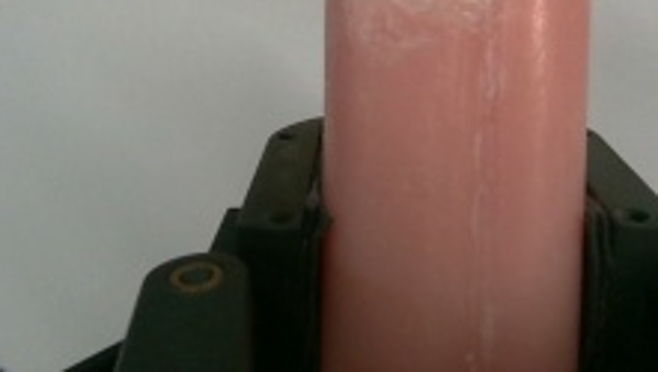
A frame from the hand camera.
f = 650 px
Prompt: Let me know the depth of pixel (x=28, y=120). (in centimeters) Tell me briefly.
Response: The distance from the camera to pixel (x=28, y=120) is 21.1 centimeters.

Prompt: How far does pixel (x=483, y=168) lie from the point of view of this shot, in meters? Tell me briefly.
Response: The camera is separated from pixel (x=483, y=168) by 0.070 meters.

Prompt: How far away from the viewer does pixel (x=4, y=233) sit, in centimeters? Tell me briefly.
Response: From where the picture was taken, pixel (x=4, y=233) is about 20.7 centimeters away.

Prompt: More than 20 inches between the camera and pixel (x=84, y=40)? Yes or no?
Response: No.

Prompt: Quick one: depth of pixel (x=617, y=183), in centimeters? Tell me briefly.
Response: From the lens, pixel (x=617, y=183) is about 8.3 centimeters away.

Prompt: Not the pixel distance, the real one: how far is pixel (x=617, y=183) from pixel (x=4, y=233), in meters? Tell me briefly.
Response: The segment joining pixel (x=617, y=183) and pixel (x=4, y=233) has a length of 0.186 meters.

